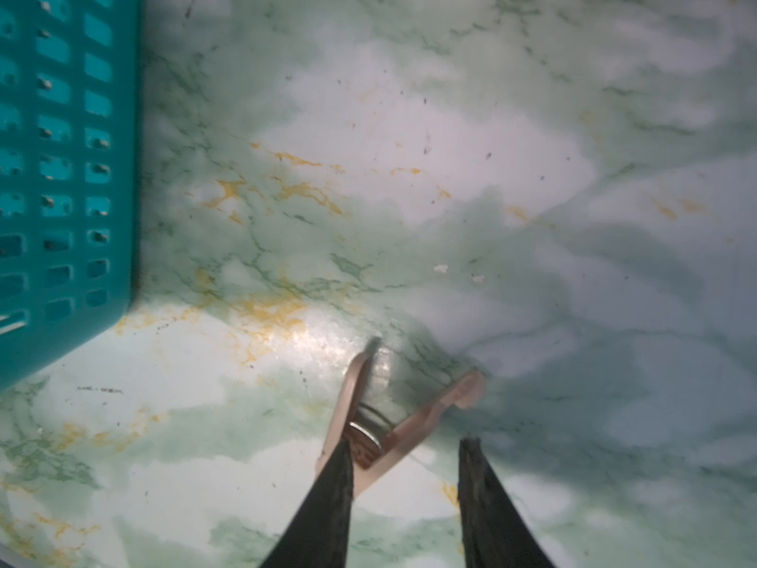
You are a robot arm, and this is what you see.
In this image, how far are the gripper's fingertips from the beige-pink plastic clothespin at pixel (435, 406)? Tell me briefly.

The beige-pink plastic clothespin at pixel (435, 406) is 0.024 metres away.

